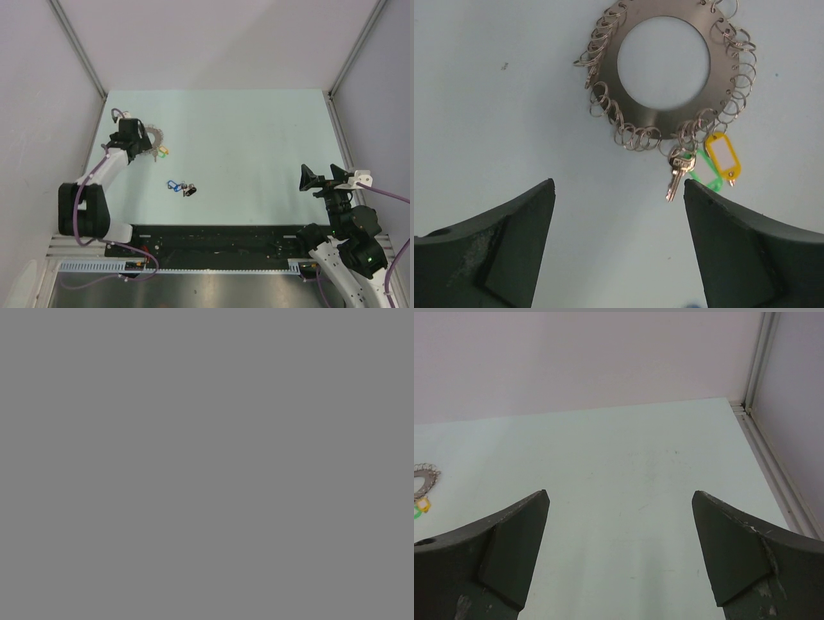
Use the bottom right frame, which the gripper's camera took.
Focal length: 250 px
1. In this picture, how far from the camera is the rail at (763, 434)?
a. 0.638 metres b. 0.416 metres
a. 0.638 metres
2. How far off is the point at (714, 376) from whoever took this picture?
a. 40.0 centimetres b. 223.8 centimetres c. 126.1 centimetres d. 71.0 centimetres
d. 71.0 centimetres
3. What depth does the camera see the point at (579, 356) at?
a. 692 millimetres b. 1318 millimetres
a. 692 millimetres
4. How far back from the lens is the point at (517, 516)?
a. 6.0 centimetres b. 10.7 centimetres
b. 10.7 centimetres
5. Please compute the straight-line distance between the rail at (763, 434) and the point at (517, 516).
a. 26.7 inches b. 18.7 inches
a. 26.7 inches
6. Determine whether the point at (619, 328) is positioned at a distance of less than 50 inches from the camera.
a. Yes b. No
a. Yes
